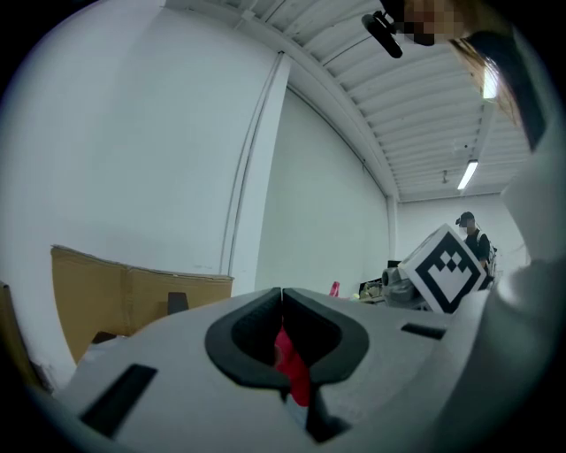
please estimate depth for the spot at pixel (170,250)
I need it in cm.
Somewhere near 32.3 centimetres.
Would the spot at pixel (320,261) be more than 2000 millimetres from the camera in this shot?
No
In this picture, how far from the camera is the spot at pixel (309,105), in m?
Approximately 1.185 metres.
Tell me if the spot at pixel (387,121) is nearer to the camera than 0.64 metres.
No
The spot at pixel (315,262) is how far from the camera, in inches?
It's about 40.3 inches away.
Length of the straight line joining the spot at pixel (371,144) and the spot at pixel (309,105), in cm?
approx 137.6 centimetres
